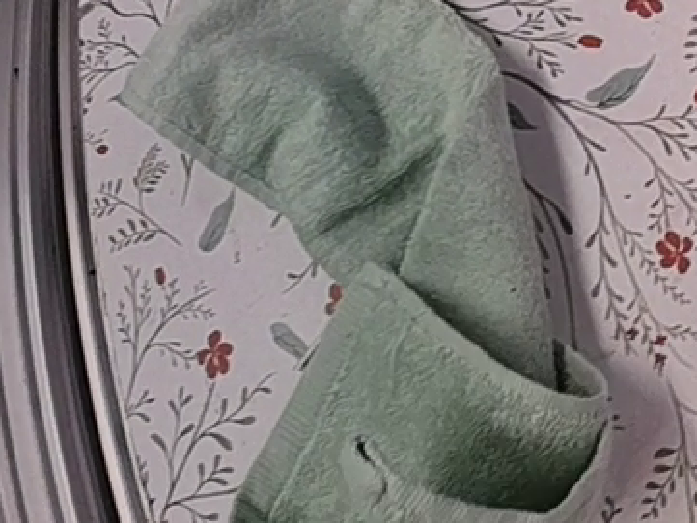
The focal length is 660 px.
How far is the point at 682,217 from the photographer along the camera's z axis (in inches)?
8.13

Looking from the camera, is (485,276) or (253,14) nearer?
(485,276)

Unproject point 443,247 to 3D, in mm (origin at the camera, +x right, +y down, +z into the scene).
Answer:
(30, -4, 209)

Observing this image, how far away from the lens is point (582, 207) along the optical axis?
22.2 centimetres

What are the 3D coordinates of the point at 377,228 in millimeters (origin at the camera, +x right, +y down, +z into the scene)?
(10, -12, 237)

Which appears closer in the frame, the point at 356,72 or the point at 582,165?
the point at 582,165

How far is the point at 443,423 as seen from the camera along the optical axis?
0.187m

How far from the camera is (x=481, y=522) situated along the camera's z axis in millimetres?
154

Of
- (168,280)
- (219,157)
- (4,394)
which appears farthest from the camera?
(4,394)

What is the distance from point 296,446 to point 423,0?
18.0cm

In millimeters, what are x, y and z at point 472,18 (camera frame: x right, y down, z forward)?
(50, -102, 258)

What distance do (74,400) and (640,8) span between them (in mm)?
314

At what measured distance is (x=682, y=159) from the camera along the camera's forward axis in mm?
210

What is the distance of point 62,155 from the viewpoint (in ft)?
1.134

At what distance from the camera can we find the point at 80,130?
0.344m

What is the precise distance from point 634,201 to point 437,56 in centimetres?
9.5

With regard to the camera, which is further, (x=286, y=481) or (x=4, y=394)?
(x=4, y=394)

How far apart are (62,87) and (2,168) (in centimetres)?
6.3

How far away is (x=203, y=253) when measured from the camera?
286mm

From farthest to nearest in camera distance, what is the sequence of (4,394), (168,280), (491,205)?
(4,394), (168,280), (491,205)

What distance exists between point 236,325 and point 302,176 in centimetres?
7.0

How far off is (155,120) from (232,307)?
84 mm

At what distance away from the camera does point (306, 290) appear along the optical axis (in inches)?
10.26
